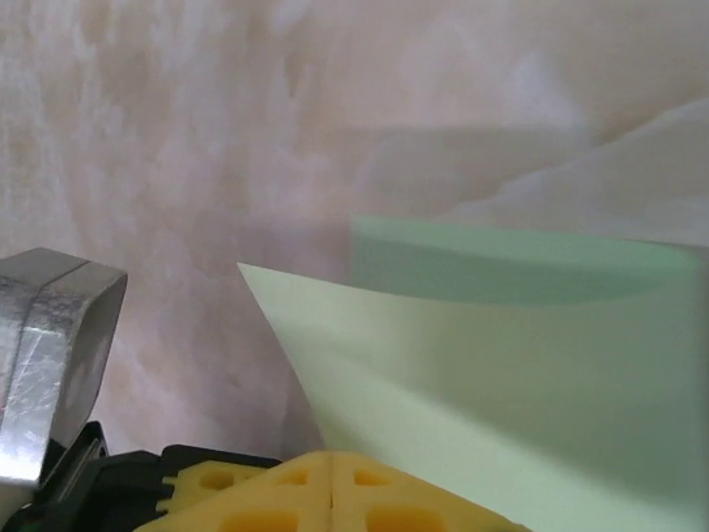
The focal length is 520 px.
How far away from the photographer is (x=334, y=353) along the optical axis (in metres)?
0.155

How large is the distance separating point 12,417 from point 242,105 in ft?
0.399

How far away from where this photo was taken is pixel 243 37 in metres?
0.174

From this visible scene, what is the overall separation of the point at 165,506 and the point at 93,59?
0.224 metres

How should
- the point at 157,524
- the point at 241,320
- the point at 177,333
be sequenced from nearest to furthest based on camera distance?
the point at 157,524 < the point at 241,320 < the point at 177,333

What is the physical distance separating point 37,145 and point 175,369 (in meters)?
0.199

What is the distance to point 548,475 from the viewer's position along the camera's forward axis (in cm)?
11.3

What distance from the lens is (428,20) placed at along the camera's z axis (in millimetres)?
127

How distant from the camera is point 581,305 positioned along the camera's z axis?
10.7 cm

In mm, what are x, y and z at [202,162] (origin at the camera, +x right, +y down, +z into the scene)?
(-58, -39, 195)

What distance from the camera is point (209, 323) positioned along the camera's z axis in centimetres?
19.8

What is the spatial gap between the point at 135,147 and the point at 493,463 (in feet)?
0.651

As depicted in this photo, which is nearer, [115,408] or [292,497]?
[292,497]

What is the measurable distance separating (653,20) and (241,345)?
150mm

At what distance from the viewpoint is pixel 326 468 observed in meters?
0.081

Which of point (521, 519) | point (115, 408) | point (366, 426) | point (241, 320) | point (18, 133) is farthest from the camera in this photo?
point (18, 133)

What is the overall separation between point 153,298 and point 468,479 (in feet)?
0.525

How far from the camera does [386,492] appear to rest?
2.88 inches

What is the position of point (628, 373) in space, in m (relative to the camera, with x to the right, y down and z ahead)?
(0.054, 0.021, 0.102)

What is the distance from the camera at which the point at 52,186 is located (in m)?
0.302

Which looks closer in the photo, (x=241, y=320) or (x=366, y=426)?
(x=366, y=426)

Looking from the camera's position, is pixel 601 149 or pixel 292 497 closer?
pixel 292 497

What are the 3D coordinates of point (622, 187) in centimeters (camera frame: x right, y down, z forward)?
(5.2, -1.5, 10.2)
